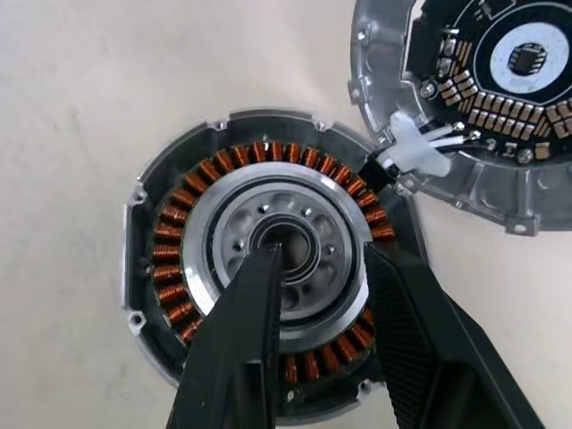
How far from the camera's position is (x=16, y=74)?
13.8 cm

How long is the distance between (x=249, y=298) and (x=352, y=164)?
2.93 inches

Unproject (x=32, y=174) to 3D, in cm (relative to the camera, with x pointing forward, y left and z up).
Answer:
(12.6, 8.9, 1.4)

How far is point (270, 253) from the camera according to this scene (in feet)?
0.302

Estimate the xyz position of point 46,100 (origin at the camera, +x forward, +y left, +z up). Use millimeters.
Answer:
(137, 91, 44)

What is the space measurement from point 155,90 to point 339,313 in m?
0.113

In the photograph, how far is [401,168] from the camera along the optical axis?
0.383 ft

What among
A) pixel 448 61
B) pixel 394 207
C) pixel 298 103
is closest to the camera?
pixel 448 61

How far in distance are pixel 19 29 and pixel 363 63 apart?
0.460ft

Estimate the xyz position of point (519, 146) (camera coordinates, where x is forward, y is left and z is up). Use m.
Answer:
(0.098, -0.065, 0.019)

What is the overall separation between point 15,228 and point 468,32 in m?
0.149

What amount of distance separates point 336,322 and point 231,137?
0.068 meters

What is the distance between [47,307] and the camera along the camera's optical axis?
112 millimetres

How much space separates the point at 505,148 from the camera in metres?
0.100

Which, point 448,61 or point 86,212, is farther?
point 86,212

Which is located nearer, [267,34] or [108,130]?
[108,130]

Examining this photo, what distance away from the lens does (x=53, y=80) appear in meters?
0.140

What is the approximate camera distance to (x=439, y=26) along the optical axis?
0.095 m

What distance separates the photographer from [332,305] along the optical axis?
0.106 m

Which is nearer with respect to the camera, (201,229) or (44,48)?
(201,229)

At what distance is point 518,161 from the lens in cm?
9.8

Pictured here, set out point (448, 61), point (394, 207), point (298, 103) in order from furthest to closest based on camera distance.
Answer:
point (298, 103), point (394, 207), point (448, 61)
